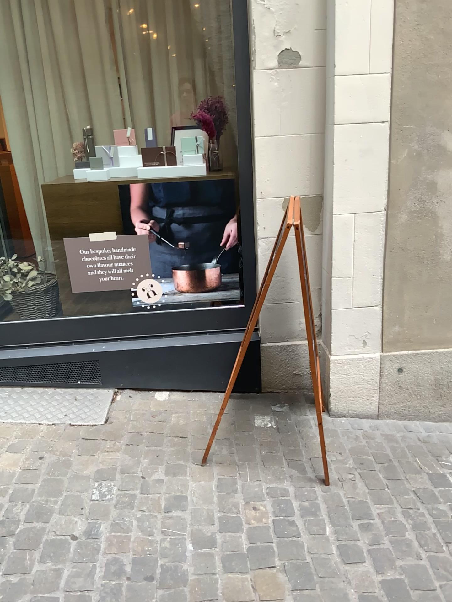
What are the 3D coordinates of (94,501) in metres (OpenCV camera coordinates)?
(-0.53, 0.83, 2.01)

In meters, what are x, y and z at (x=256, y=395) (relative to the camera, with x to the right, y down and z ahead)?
(0.18, 0.57, 2.85)

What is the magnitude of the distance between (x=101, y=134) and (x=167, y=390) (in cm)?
161

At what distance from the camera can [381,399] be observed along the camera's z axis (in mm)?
2691

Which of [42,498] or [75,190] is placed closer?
[42,498]

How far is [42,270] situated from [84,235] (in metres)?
0.70

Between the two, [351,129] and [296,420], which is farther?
[296,420]

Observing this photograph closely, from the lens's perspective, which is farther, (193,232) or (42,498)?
(193,232)

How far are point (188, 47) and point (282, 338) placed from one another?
1755mm

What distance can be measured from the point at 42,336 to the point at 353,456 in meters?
1.74

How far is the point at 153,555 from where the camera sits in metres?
1.79

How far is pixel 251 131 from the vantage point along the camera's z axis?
242 cm

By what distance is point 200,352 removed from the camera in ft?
9.14

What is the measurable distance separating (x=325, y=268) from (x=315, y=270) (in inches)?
1.9

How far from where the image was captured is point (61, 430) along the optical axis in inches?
95.4

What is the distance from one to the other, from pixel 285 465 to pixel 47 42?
2.63 metres

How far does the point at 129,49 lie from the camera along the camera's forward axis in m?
2.87

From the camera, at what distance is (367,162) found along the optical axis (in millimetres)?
2318

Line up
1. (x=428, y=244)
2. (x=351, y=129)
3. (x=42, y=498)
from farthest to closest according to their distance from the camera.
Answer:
1. (x=428, y=244)
2. (x=351, y=129)
3. (x=42, y=498)

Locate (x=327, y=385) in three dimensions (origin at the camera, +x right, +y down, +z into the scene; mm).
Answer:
(537, 480, 2627)

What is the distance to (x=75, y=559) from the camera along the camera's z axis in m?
1.76

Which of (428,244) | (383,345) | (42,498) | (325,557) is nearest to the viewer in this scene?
(325,557)

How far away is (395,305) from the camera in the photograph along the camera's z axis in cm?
254
